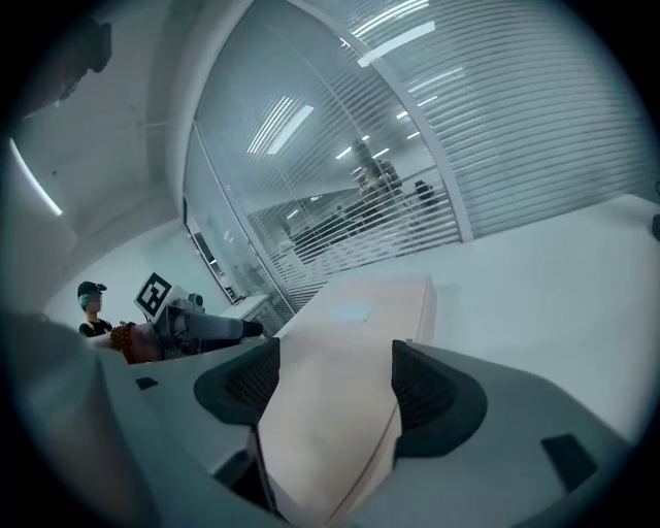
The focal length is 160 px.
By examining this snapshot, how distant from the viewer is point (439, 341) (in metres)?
0.189

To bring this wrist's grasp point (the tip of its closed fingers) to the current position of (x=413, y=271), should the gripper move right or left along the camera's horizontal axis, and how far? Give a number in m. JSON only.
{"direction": "right", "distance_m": 0.228}

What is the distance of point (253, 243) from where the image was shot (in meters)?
1.014

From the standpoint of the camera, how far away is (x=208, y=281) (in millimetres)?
2285

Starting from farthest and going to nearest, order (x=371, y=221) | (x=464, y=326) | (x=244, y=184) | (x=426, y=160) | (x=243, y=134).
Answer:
(x=244, y=184) → (x=243, y=134) → (x=371, y=221) → (x=426, y=160) → (x=464, y=326)

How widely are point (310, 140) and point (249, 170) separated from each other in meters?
0.435

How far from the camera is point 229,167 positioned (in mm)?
780

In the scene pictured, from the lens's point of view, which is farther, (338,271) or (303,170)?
(338,271)

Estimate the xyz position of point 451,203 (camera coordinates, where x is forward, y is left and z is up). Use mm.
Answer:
(361, -337, 171)

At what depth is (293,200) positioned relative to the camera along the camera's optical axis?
0.671 metres

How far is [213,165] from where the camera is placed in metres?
0.848

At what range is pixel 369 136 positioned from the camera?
0.396 metres

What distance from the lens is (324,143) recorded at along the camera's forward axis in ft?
1.560

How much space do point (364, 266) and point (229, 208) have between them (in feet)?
3.347

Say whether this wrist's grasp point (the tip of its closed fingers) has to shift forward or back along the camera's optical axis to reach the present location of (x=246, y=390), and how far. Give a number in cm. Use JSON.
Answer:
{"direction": "back", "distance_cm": 4.9}

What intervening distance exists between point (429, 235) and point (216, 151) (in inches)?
52.41

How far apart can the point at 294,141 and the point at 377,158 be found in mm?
348

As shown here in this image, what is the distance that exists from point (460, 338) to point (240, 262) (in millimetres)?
1459

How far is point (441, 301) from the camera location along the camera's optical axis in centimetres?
25.3

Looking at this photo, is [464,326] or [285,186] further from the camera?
[285,186]

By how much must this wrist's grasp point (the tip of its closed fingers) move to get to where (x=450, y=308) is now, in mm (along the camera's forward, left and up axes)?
(120, -212, -25)

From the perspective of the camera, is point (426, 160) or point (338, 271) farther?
point (338, 271)

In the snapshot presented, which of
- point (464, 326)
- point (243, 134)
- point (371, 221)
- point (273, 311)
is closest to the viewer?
point (464, 326)

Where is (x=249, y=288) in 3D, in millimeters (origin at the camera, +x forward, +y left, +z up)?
(1407, 807, -235)

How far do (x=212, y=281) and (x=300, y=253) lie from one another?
2.463 m

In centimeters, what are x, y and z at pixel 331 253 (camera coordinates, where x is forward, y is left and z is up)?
(69.7, 0.1, 4.9)

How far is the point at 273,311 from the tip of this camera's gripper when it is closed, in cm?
128.8
